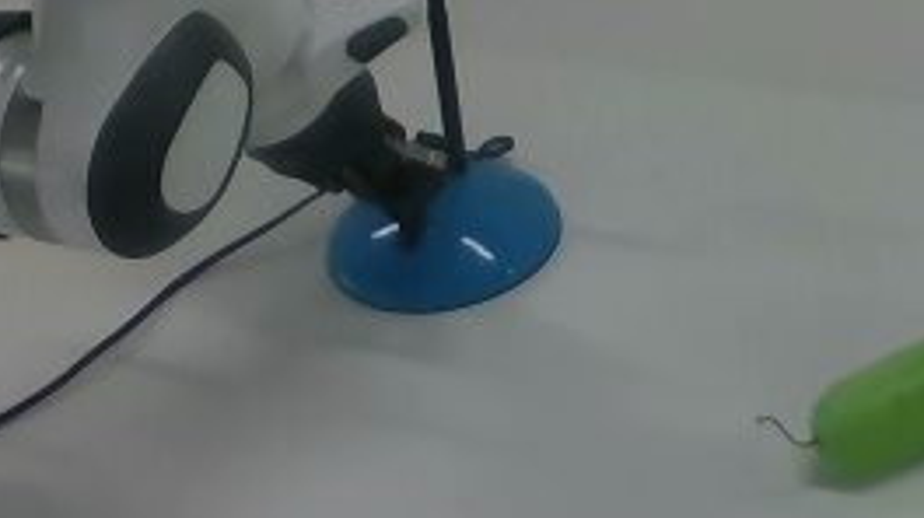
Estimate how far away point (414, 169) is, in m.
1.13
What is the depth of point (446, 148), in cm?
112.6
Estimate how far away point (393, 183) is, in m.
1.18
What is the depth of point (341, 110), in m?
1.07
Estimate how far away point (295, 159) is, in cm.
107.9
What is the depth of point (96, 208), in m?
0.91
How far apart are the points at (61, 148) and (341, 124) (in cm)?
19.5
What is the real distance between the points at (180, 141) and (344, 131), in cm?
16.7
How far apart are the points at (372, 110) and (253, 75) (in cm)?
10.8
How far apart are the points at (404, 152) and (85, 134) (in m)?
0.24
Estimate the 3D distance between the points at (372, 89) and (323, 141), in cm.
4.5
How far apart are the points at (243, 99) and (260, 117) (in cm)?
6.6
